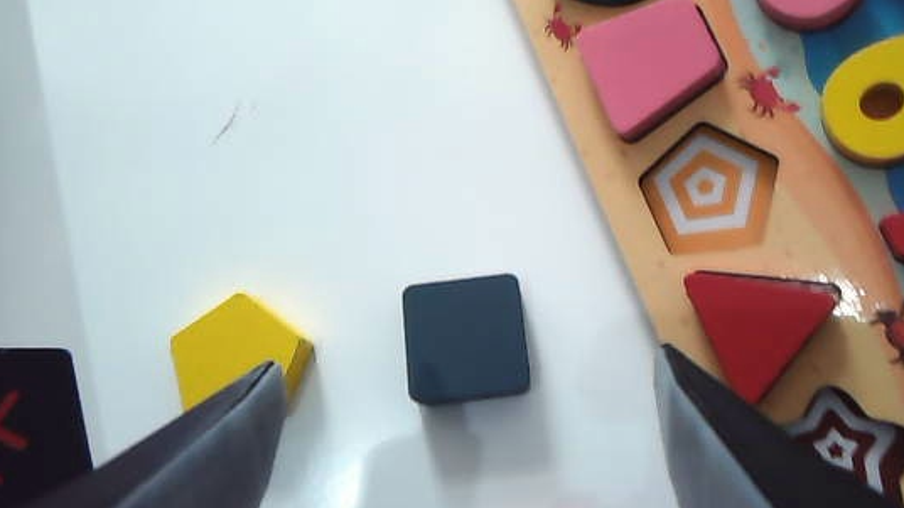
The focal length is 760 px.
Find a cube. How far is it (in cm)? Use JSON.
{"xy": [466, 338], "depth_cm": 20.2}
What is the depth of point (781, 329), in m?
0.188
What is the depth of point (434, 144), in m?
0.227
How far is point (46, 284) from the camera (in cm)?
26.9
